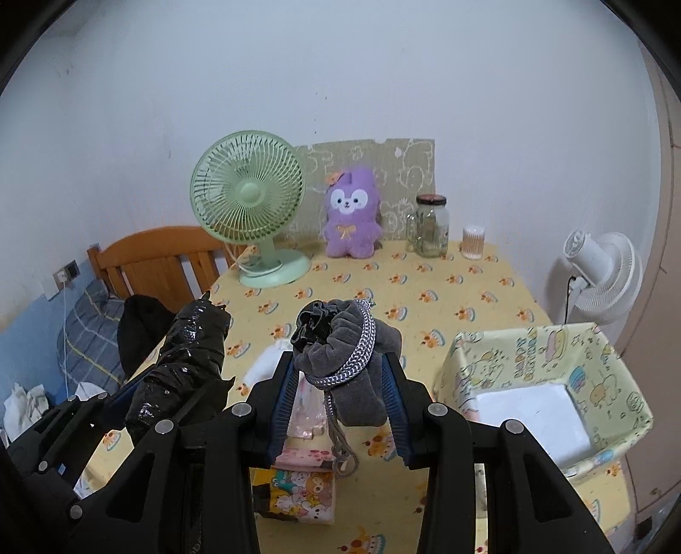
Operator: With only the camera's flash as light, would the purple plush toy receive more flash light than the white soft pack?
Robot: no
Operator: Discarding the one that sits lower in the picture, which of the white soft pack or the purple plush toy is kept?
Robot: the purple plush toy
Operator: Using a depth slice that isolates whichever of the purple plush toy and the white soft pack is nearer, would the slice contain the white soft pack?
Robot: yes
